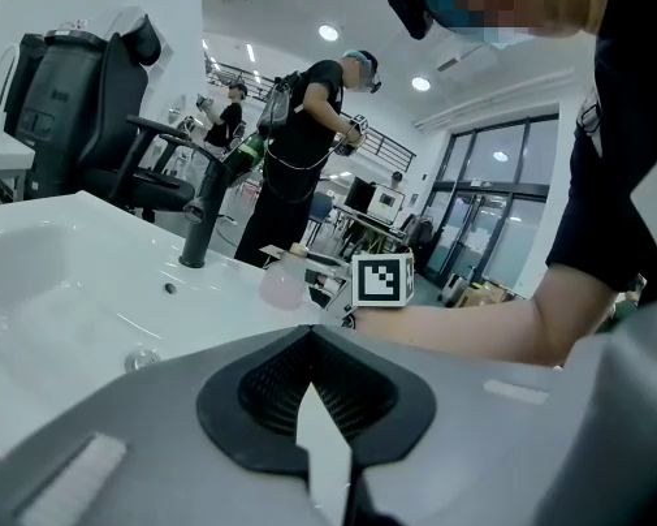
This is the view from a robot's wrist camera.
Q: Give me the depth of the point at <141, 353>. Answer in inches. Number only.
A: 5.9
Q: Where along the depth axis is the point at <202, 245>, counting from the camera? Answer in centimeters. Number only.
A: 28.8
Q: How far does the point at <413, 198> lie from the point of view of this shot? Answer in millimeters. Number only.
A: 5362
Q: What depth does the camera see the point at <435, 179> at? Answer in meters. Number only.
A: 5.009
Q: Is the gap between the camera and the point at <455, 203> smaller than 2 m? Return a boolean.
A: False
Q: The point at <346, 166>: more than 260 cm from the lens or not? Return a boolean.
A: True
